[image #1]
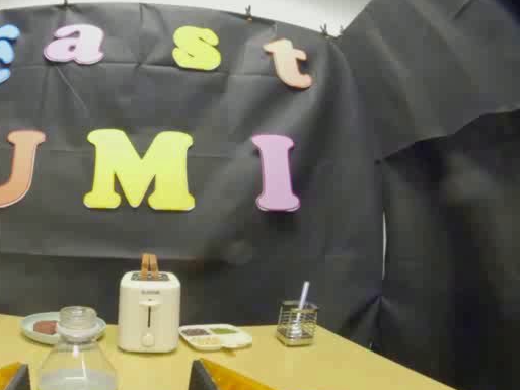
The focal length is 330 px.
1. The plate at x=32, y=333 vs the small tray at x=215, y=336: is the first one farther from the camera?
no
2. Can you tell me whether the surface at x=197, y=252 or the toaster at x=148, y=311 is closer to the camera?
the toaster at x=148, y=311
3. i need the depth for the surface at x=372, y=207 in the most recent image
121.1 cm
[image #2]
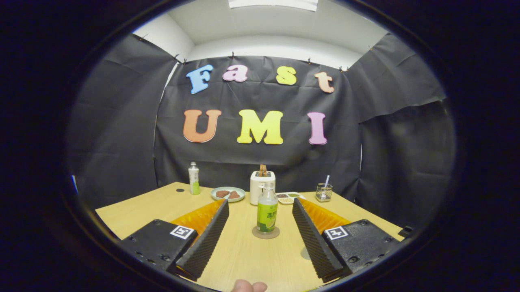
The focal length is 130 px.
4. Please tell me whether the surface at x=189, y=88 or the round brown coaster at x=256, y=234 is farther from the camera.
the surface at x=189, y=88
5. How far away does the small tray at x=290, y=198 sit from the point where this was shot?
65.1 cm
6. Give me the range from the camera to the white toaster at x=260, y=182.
56.6 cm
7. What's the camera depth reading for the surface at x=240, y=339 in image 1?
65.2 cm
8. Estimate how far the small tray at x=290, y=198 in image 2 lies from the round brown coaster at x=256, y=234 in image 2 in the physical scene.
36.4 cm
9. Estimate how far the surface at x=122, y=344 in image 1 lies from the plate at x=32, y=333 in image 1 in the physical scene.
19.2 cm
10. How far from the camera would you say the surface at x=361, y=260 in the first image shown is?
115.1 cm
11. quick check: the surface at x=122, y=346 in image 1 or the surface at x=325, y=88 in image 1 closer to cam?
the surface at x=122, y=346 in image 1
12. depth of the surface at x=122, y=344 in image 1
52.6 cm
